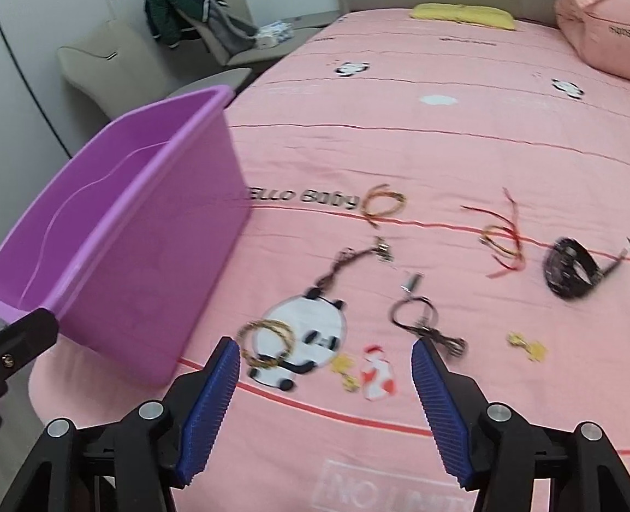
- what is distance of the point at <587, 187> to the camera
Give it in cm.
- 38.0 cm
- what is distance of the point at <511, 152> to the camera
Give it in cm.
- 46.2 cm
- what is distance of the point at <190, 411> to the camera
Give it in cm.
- 7.6 cm
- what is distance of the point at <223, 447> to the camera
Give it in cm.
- 27.1 cm
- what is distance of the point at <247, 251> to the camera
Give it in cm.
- 43.4 cm
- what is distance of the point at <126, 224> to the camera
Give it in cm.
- 23.6 cm
